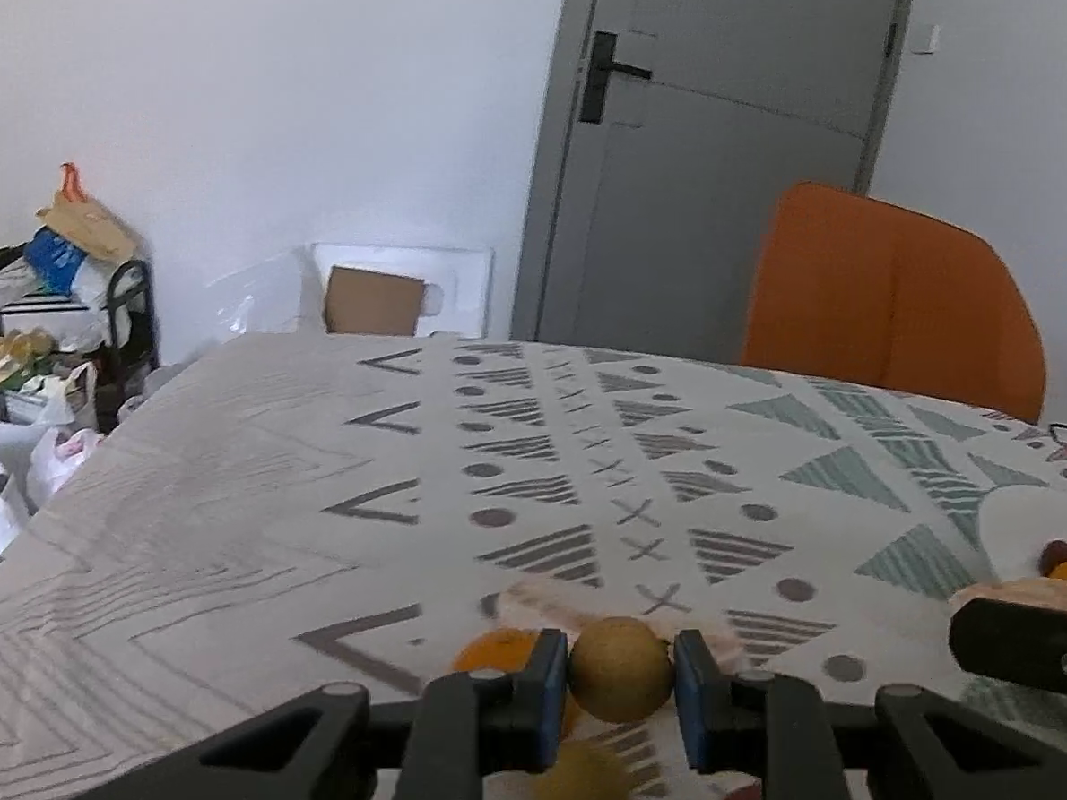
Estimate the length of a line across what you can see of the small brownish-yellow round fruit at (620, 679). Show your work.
Real span: about 2.2 cm
Endpoints: (620, 617), (620, 722)
Span in pixels = 722 - 617 = 105 px
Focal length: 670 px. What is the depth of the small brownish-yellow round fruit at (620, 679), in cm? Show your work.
Depth = focal length * real span / span in pixels = 670 * 2.2 / 105 = 14.0 cm
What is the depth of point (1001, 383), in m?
0.78
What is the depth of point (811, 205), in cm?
71.0
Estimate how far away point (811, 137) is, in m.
1.51
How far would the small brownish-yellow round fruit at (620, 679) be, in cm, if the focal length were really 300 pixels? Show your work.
Depth = focal length * real span / span in pixels = 300 * 2.2 / 105 = 6.3 cm
